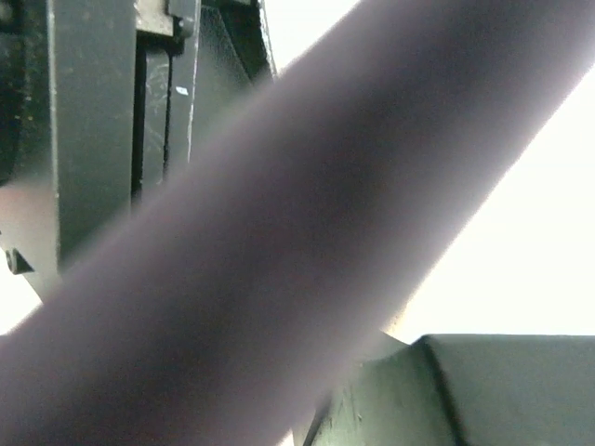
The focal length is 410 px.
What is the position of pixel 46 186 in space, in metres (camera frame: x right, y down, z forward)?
(-0.033, -0.005, 0.049)

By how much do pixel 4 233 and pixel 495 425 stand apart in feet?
0.252

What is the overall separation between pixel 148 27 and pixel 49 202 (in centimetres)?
2.7

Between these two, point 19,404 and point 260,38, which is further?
point 260,38

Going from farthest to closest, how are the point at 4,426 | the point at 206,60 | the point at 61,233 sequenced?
the point at 206,60, the point at 61,233, the point at 4,426

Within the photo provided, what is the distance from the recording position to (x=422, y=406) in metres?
0.036

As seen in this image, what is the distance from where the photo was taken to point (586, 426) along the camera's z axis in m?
0.031

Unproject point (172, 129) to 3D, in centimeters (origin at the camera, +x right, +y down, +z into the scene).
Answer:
(-2.1, -1.6, 6.5)

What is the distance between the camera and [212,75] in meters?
0.087

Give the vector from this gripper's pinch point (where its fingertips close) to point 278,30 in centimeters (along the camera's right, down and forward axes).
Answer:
(1.0, -9.4, 1.0)

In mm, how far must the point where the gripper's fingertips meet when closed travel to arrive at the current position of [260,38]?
85

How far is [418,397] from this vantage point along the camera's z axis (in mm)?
36

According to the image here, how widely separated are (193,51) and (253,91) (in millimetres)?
35

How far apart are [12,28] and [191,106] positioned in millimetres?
27

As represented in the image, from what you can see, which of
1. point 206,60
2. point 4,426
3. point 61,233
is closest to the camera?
point 4,426

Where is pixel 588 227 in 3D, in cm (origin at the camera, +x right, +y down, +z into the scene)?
(10.7, 0.2, 15.9)

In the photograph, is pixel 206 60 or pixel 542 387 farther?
pixel 206 60

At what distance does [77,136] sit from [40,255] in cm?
2.0

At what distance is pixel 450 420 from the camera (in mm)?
31

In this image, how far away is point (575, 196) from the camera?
6.19 inches

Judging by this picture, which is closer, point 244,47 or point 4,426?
point 4,426

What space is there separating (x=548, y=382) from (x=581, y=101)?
0.504 ft

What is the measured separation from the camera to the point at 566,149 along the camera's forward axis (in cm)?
15.5

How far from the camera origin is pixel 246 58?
0.091 meters

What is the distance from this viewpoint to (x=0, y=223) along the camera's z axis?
67 millimetres
